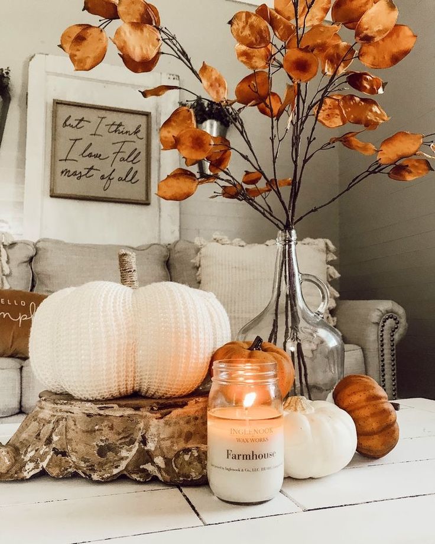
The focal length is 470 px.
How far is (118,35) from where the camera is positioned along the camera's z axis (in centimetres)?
54

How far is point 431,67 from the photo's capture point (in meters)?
2.30

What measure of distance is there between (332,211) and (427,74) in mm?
970

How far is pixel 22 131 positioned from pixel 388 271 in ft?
6.84

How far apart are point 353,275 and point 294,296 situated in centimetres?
230

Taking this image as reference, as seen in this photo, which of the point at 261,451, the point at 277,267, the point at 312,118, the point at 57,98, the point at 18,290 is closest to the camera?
the point at 261,451

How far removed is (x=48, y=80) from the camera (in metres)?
2.50

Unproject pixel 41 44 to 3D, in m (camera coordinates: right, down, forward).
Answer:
(-0.94, -1.22, 2.54)

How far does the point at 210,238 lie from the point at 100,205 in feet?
2.12

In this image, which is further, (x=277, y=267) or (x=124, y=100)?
(x=124, y=100)

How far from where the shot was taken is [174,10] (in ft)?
9.20

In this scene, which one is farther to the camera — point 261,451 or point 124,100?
point 124,100

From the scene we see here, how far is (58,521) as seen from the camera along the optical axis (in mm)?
446

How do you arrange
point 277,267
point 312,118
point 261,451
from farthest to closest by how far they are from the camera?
point 312,118, point 277,267, point 261,451

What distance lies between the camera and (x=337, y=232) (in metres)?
3.04

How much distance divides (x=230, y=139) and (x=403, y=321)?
1.58 m

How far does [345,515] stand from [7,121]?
2551 millimetres

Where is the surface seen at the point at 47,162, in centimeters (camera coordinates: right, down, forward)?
(-89, -57, 246)

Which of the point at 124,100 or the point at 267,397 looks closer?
the point at 267,397

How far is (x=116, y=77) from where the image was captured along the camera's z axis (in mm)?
2621

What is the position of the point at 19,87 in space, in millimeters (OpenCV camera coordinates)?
(-1039, -966, 2479)

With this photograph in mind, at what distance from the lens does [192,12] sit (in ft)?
9.36

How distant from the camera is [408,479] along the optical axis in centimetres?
56
